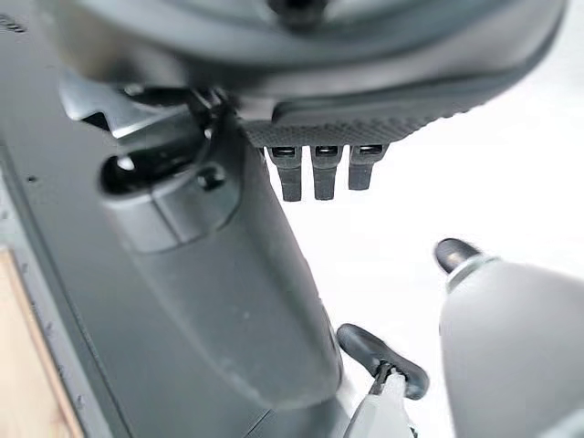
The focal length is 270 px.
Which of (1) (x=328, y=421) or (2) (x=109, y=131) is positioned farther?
(1) (x=328, y=421)

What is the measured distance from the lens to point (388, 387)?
48.0 centimetres

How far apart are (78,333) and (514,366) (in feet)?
1.357

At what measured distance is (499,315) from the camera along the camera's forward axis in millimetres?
103

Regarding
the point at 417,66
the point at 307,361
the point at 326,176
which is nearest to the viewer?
the point at 417,66

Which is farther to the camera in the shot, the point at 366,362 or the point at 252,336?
the point at 366,362

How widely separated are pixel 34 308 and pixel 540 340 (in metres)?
0.514

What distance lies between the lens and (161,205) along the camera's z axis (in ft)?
0.170

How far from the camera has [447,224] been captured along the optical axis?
1.698 feet

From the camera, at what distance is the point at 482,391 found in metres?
0.082

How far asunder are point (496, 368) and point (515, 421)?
33 mm

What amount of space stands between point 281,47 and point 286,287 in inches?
2.13

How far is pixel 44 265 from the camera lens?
359 mm

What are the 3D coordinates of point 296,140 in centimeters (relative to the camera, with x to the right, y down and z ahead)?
(0.1, -2.7, 8.6)

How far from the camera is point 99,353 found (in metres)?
0.325

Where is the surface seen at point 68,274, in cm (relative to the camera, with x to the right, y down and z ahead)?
(-30.0, 6.1, 36.7)

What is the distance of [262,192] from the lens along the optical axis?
0.065 meters

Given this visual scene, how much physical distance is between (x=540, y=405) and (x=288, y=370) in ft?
0.312

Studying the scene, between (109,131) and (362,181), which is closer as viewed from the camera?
(109,131)

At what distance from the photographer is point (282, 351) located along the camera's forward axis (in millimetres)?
78

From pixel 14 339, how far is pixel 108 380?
15.6 centimetres

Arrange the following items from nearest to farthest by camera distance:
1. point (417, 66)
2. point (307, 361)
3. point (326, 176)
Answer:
point (417, 66)
point (307, 361)
point (326, 176)

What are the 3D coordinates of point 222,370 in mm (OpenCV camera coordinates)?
(-19, 39, 75)
